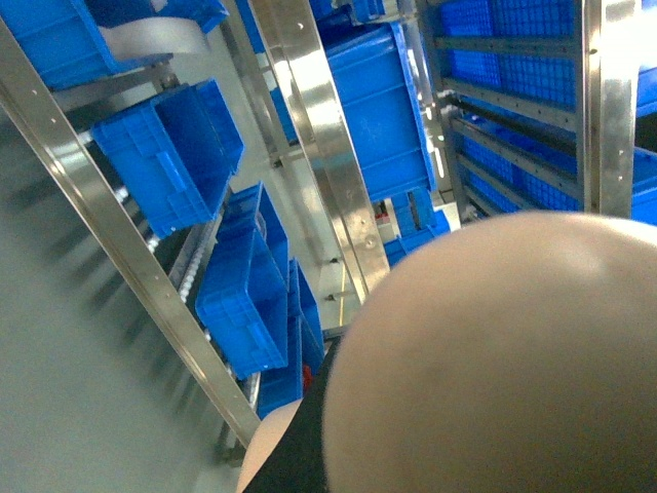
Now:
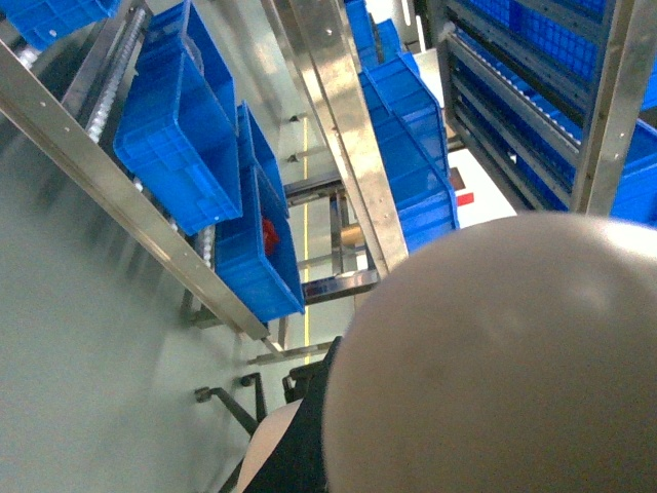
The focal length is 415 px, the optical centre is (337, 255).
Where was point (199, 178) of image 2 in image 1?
[257, 333]
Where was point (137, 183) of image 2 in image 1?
[206, 333]
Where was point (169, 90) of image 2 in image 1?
[242, 262]
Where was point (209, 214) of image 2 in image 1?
[260, 362]
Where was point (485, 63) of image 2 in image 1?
hidden
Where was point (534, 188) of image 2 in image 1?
hidden
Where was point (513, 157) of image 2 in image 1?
hidden
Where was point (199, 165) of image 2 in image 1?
[259, 323]
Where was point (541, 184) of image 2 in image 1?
hidden
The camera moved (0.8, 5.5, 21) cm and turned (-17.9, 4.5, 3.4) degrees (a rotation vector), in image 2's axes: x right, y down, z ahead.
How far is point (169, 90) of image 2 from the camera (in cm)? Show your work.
Match in image 1: (242, 262)
Lens distortion: small
Without the rotation = (242, 262) rotated by (17.9, -4.5, -3.4) degrees = (198, 135)
Disparity in y = 135 - 90 = 45 px
Pixels from centre = 135 - 255 = -120 px
Depth = (focal length * move down - pixels from centre * move ahead) / disparity = (415 * 5.5 - (-120) * 21) / 45 = (2282.5 - (-2520)) / 45 = 4802.5 / 45 = 106.7 cm
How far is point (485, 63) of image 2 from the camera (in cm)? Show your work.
Match in image 1: hidden, so can't triangulate
Depth by eye ≈ 143.8 cm
